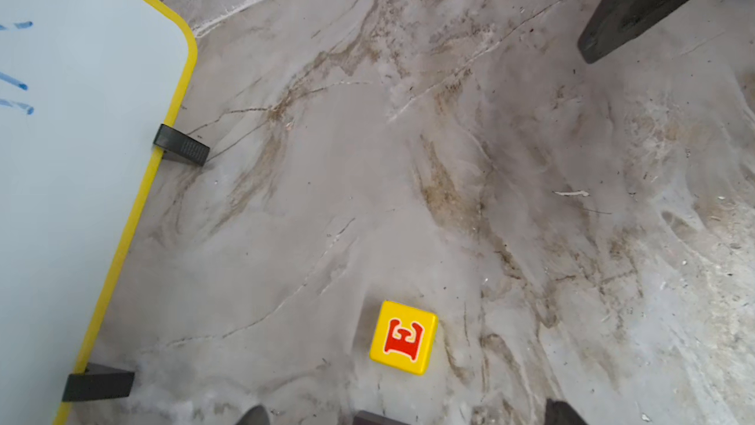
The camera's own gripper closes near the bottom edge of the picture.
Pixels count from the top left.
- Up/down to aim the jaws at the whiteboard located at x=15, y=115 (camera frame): up
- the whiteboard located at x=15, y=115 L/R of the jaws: left
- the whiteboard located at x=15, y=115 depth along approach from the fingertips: 12.7 centimeters
